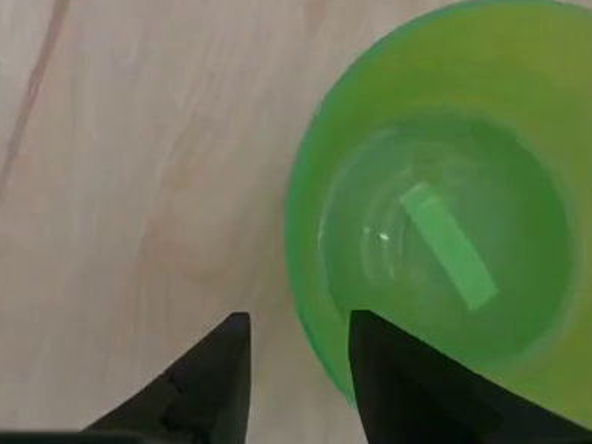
Q: Left or right: which way must the jaws travel to line up with the light green bowl near <510, 212>?
A: right
Q: Would the light green bowl near <510, 212> remain out ahead of the end effector after it moves 5.5 in forward?
A: no
Q: in gripper-cam coordinates, is the light green bowl near <510, 212> an up move or a down move?
A: up
